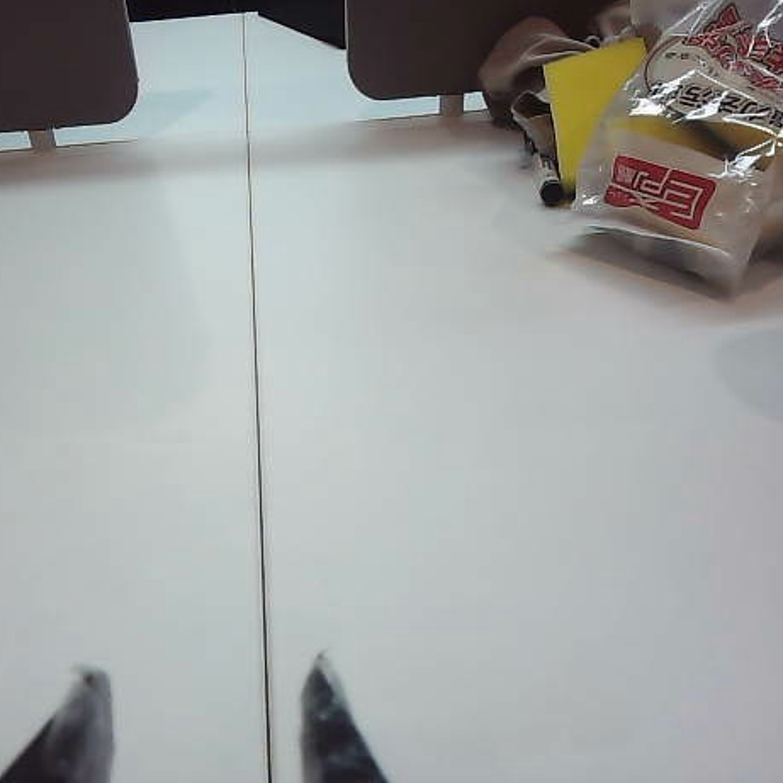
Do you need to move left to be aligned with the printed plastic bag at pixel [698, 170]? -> No.
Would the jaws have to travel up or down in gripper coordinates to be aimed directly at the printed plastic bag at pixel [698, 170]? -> Move down.
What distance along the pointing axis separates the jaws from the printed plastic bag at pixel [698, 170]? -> That'd be 359 millimeters.
